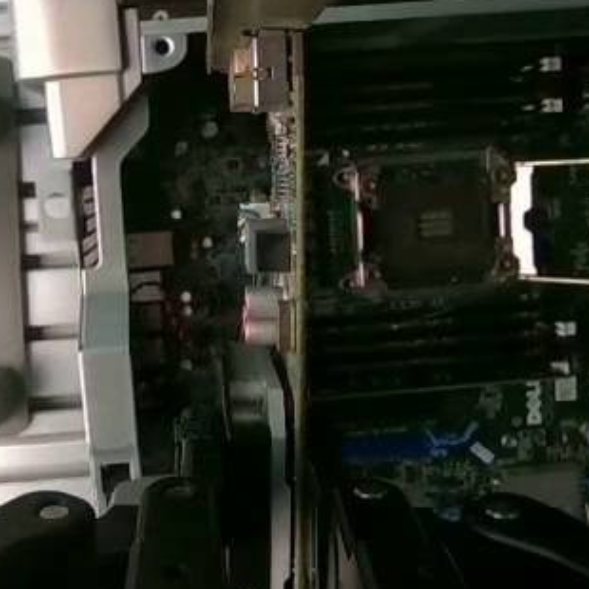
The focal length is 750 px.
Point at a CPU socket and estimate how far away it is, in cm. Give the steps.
Position in the image: (434, 221)
Endpoints: (354, 229), (507, 217)
Apparent size = √((507 − 354)² + (229 − 217)²) = 153 px
True size ≈ 8.1 cm
Depth = focal length × true size / apparent size = 750 × 8.1 / 153 = 39.7 cm
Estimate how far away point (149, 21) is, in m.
0.239
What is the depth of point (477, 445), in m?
0.403
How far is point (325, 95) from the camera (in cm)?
38.8
